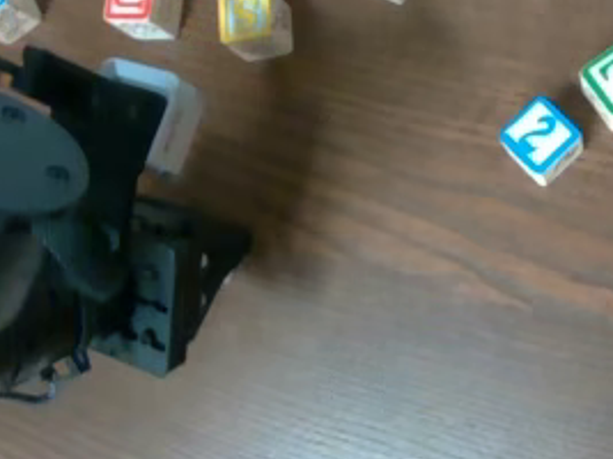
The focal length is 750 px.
depth from camera for the surface at column 235, row 131 452 millimeters.
depth from camera for the surface at column 246, row 274 436 millimeters.
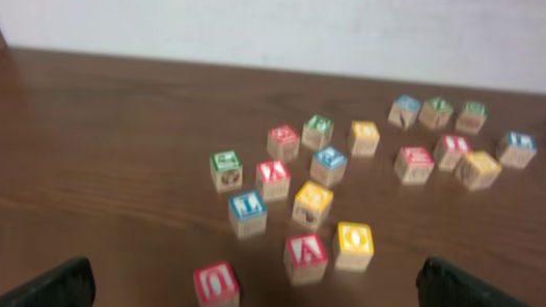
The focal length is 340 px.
depth from camera for the surface at column 308, row 33 563 millimeters.
depth from camera for the surface at column 203, row 199 369 millimeters.
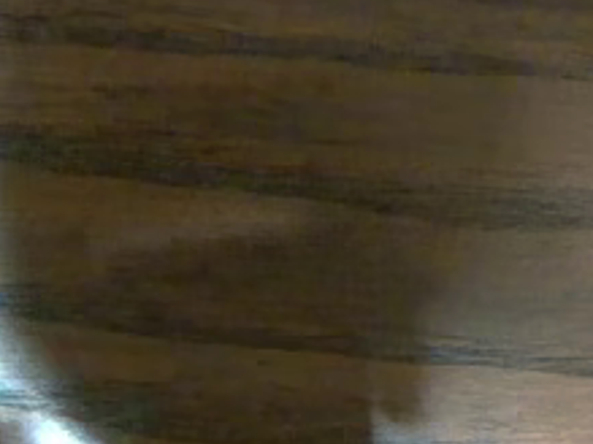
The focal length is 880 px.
depth from camera for the surface at column 17, row 77 93 millimeters.
depth from camera for the surface at column 144, row 207 99 millimeters.
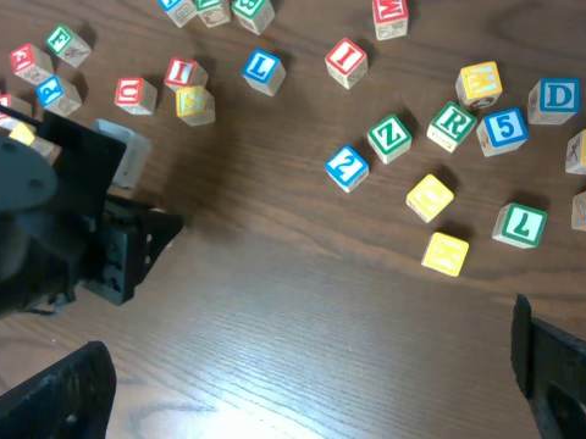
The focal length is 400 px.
depth from camera for the surface at column 149, row 235 329 millimeters.
depth from camera for the surface at column 310, row 124 409 millimeters.
